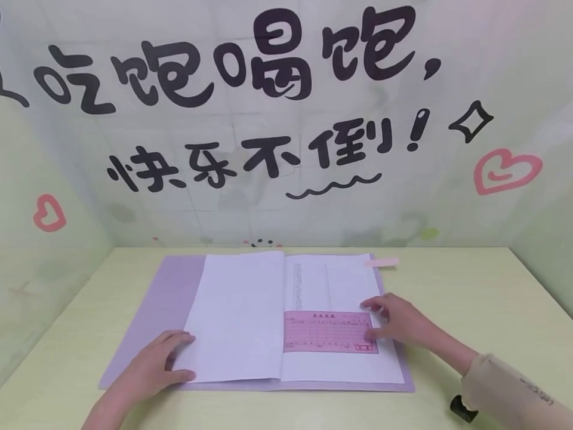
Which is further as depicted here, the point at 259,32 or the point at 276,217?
the point at 276,217

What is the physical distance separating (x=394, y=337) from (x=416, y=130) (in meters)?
0.400

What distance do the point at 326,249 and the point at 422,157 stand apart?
31.7 cm

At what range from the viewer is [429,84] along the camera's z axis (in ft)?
1.525

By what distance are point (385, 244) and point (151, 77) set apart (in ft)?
2.030

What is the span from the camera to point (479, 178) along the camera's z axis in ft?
1.907

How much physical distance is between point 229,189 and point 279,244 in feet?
0.690

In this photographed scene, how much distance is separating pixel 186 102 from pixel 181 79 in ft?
0.133

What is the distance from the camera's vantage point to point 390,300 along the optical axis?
1.648 feet

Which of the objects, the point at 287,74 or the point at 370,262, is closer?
the point at 287,74

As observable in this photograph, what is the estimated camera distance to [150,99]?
474 millimetres

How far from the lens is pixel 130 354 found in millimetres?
514

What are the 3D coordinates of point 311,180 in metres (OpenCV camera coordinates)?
(0.052, -0.081, 0.596)

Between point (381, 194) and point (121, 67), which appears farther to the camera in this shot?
point (381, 194)

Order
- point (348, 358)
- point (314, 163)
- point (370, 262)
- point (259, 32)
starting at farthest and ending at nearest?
point (370, 262)
point (314, 163)
point (348, 358)
point (259, 32)

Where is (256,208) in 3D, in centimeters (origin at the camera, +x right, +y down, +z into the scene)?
(-6.7, -1.7, 65.0)

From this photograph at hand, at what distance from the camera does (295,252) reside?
27.25 inches

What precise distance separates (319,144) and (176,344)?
0.460 m

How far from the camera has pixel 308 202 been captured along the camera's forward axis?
64.1 cm

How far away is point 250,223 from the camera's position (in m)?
0.683

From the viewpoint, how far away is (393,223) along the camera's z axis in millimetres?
668

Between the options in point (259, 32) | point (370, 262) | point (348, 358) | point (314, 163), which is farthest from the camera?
point (370, 262)

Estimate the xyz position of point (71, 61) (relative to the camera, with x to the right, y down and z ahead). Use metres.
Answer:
(-0.333, -0.262, 0.443)
